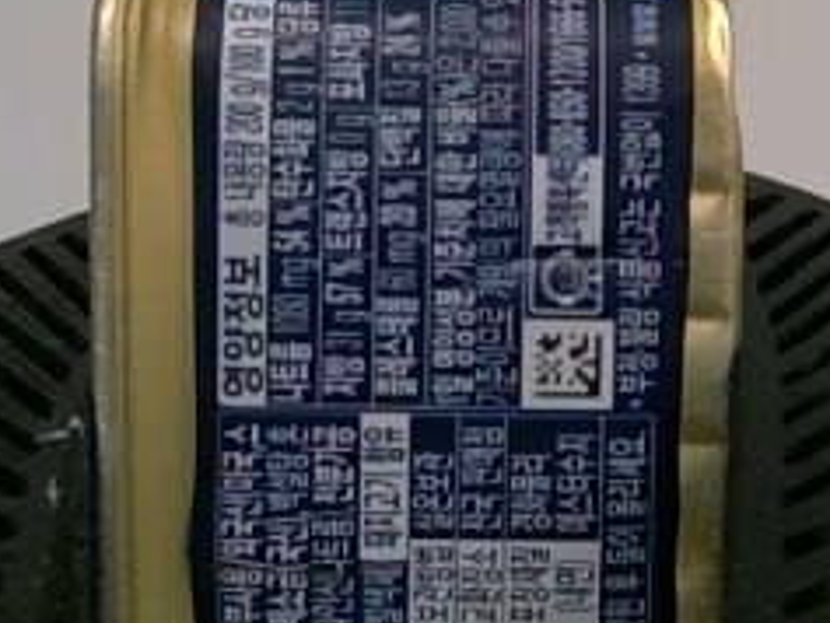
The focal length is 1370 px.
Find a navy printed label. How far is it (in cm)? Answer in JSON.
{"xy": [443, 113], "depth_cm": 9.9}
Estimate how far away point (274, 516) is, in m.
0.10
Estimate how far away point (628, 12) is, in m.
0.10
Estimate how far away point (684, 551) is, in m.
0.10
